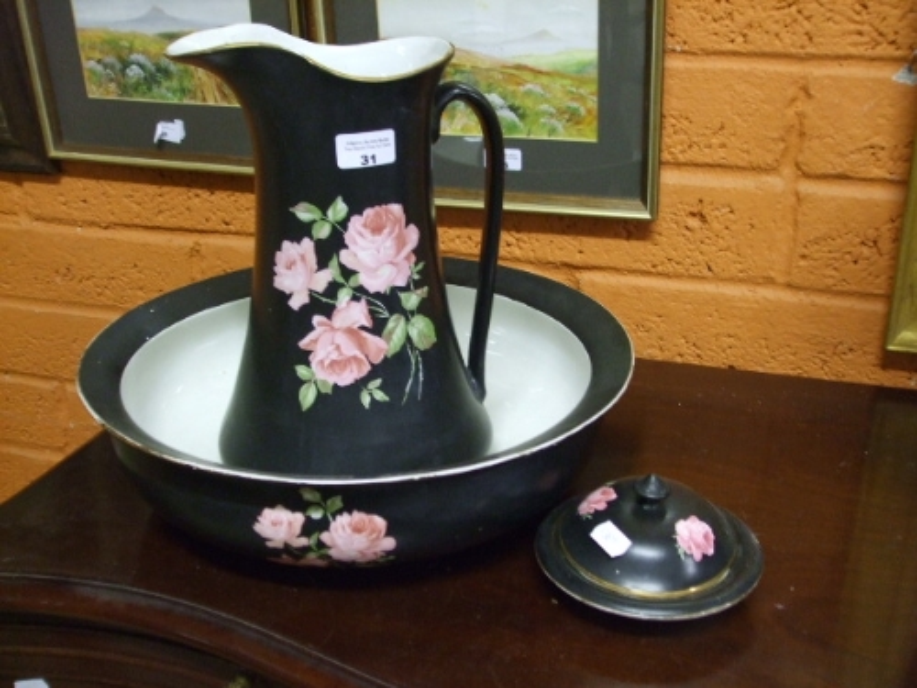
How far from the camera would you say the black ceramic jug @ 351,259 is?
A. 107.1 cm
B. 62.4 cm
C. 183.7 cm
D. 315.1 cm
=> A. 107.1 cm
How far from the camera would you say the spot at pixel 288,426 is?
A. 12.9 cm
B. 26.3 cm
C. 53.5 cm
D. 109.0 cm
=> D. 109.0 cm
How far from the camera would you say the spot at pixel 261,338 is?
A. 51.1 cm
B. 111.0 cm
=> B. 111.0 cm
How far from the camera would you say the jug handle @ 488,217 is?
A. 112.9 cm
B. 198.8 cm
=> A. 112.9 cm
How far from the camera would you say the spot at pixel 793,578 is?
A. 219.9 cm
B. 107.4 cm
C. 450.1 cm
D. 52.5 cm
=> B. 107.4 cm
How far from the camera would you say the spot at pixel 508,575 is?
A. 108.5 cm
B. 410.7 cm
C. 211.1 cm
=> A. 108.5 cm
